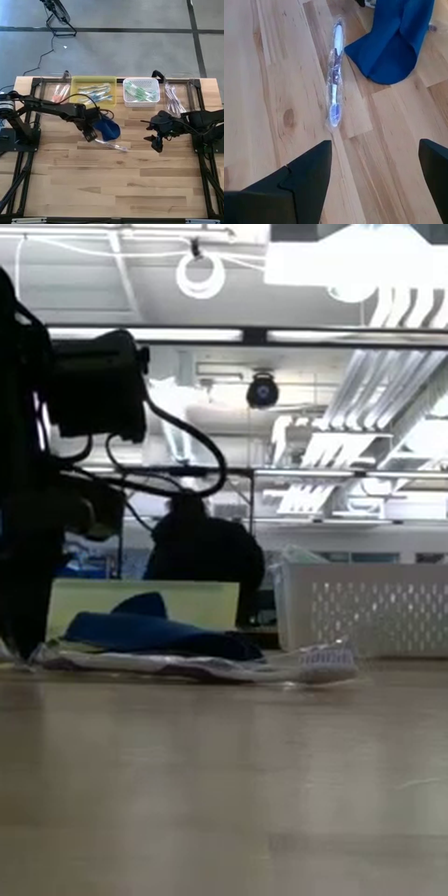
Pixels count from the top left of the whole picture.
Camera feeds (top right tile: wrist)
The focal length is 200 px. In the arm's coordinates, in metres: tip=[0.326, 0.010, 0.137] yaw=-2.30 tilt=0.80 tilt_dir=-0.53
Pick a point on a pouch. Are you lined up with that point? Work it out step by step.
Pouch: at (396, 38)
Spot straight below the gripper: (393, 177)
Gap right in the picture ≈ 0.019 m
Gap up in the picture ≈ 0.194 m
Picture right, in the arm's axes = (cos(yaw), sin(yaw)) = (cos(-2.30), sin(-2.30)) = (-0.666, -0.746)
Picture up, in the arm's axes = (-sin(yaw), cos(yaw)) = (0.746, -0.666)
Move = gap right × picture right + gap up × picture up = 0.019 × (-0.666, -0.746) + 0.194 × (0.746, -0.666) = (0.132, -0.143) m
Target = tip + move = (0.326, 0.010) + (0.132, -0.143) = (0.458, -0.133) m
Distance to move = √(0.132² + (-0.143)²) = 0.195 m
Lined up (within 0.02 m)? 0.195 ≥ 0.02, so no
